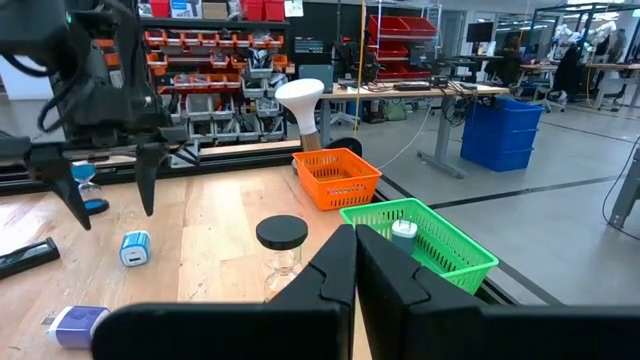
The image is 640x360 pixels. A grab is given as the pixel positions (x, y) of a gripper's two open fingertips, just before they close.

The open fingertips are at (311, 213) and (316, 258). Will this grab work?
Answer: No

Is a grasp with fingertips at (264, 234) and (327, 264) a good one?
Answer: Yes

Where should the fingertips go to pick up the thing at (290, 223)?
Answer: [[246, 257], [318, 251]]

